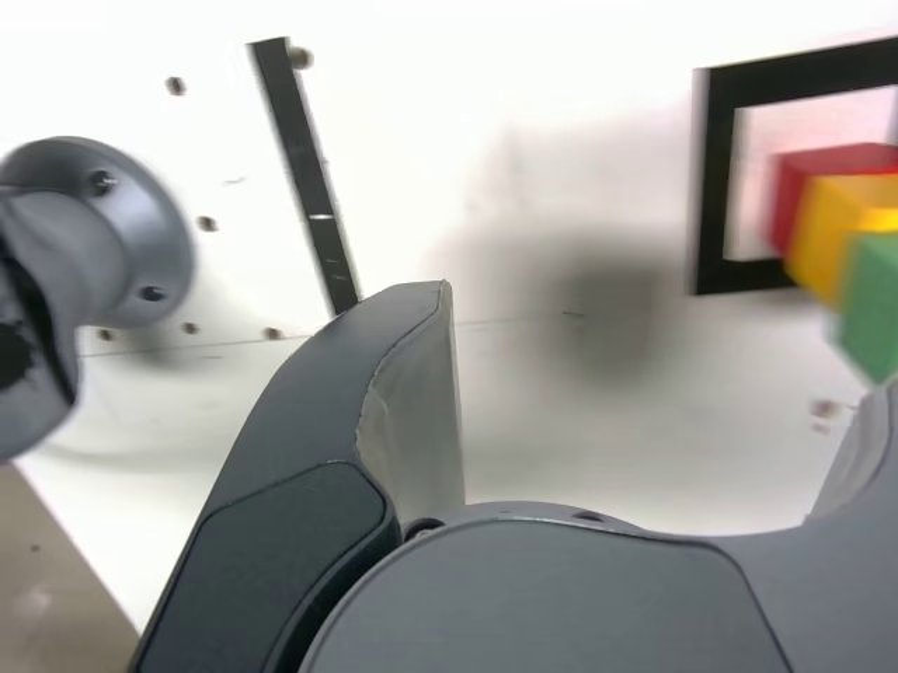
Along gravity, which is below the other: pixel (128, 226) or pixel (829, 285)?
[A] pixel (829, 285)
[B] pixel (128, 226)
B
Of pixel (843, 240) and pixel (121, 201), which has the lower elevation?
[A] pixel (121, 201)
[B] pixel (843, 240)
A
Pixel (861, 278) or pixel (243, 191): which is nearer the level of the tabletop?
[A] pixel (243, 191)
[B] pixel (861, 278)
A
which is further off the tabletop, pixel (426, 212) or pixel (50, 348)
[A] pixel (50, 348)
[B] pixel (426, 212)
A
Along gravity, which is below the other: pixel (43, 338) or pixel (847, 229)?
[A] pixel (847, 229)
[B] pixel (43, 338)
A
